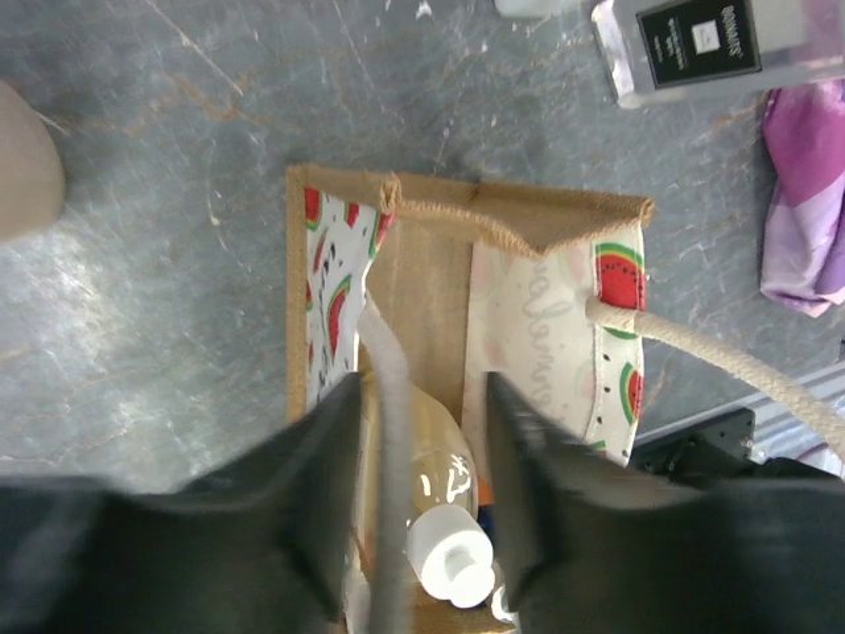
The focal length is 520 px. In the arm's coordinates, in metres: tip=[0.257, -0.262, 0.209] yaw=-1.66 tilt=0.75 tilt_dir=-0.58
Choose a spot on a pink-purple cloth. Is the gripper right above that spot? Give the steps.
Pink-purple cloth: at (806, 115)
Going straight down, the gripper lands at: (299, 282)
Offset right in the picture ≈ 0.400 m
Offset up in the picture ≈ 0.113 m
Picture right, in the arm's axes = (cos(yaw), sin(yaw)) = (cos(-1.66), sin(-1.66)) = (-0.089, -0.996)
Picture up, in the arm's axes = (-sin(yaw), cos(yaw)) = (0.996, -0.089)
Move = offset right * picture right + offset up * picture up = 0.400 * (-0.089, -0.996) + 0.113 * (0.996, -0.089) = (0.077, -0.408) m
Goal = tip + move = (0.257, -0.262) + (0.077, -0.408) = (0.334, -0.670) m
Distance to move = sqrt(0.077^2 + (-0.408)^2) = 0.415 m
Lined up (within 0.02 m)? 0.415 >= 0.02, so no
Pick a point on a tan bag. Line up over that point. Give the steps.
Tan bag: at (417, 278)
Going straight down, the gripper lands at: (299, 282)
Offset right in the picture ≈ 0.077 m
Offset up in the picture ≈ -0.002 m
Picture right, in the arm's axes = (cos(yaw), sin(yaw)) = (cos(-1.66), sin(-1.66)) = (-0.089, -0.996)
Picture up, in the arm's axes = (-sin(yaw), cos(yaw)) = (0.996, -0.089)
Move = offset right * picture right + offset up * picture up = 0.077 * (-0.089, -0.996) + (-0.002) * (0.996, -0.089) = (-0.009, -0.077) m
Goal = tip + move = (0.257, -0.262) + (-0.009, -0.077) = (0.248, -0.339) m
Distance to move = sqrt((-0.009)^2 + (-0.077)^2) = 0.078 m
Lined up before the move (within 0.02 m)? 0.078 >= 0.02, so no
